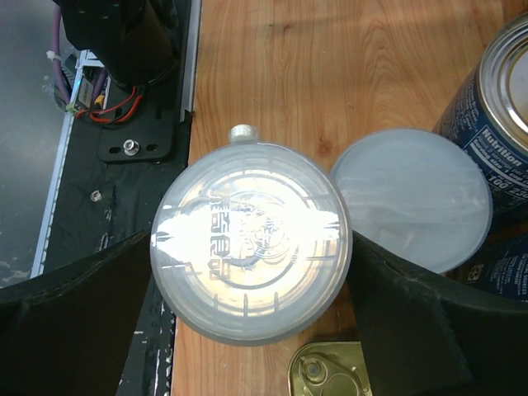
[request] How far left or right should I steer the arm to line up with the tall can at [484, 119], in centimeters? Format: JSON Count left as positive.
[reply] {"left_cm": -10}
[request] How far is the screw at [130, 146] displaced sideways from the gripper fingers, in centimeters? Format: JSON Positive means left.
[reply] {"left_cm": 11}
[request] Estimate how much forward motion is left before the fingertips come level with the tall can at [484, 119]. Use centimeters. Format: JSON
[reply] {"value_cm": 3}
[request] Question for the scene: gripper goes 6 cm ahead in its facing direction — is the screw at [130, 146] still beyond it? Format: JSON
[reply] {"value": true}
